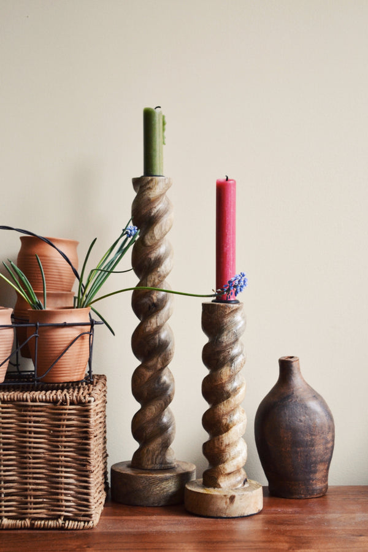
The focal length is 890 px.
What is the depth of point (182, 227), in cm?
111.1
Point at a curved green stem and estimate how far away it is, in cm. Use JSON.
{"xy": [150, 289], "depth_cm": 99.5}
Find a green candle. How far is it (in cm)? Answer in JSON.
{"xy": [153, 141], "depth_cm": 101.8}
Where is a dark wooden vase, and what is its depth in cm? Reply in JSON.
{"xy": [295, 436], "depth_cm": 99.7}
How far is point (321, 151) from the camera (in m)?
1.12
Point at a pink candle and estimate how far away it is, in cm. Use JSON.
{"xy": [224, 232], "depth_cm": 98.7}
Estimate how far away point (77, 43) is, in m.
1.11
